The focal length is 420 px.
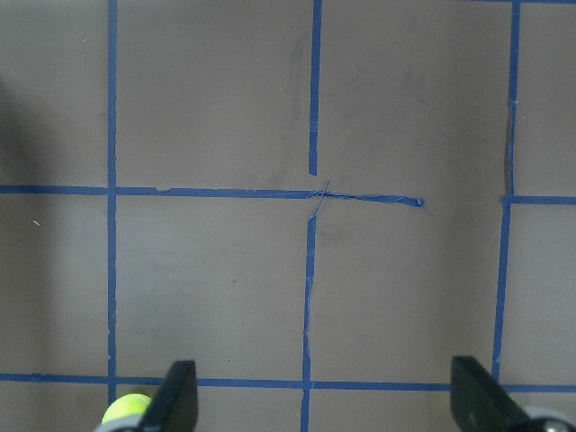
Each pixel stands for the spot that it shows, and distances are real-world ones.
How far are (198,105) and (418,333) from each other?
1.269 ft

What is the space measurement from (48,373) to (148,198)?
0.26 m

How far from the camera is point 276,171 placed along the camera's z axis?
504 mm

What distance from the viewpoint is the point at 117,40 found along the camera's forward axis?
0.49m

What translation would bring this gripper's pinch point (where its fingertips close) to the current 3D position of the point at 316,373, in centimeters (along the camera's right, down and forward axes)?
(2.2, 13.7, 36.4)

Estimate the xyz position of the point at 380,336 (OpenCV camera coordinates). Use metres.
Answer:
(0.113, 0.148, 0.521)

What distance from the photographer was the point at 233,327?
519 mm

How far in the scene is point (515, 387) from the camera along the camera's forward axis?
0.53 meters

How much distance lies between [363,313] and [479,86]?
0.31 meters

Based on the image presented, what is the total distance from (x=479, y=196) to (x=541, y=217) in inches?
3.19

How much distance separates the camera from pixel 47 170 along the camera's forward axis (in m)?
0.50

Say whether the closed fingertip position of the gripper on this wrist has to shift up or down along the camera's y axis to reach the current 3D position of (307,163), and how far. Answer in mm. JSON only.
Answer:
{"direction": "up", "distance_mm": 123}

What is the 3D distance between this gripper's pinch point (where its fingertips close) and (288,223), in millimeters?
352

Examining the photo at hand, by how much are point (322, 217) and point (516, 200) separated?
23.6 cm

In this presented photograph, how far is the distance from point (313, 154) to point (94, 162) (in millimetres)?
263

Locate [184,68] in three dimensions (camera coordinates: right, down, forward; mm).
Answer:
(-124, -176, 495)

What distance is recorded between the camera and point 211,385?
1.725 feet

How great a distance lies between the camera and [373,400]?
52.7 cm

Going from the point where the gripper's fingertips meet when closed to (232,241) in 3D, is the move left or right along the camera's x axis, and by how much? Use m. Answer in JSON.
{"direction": "left", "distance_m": 0.081}

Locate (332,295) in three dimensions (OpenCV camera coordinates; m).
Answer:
(0.053, 0.097, 0.516)

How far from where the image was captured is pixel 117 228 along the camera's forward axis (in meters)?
0.51

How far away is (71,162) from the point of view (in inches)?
19.80
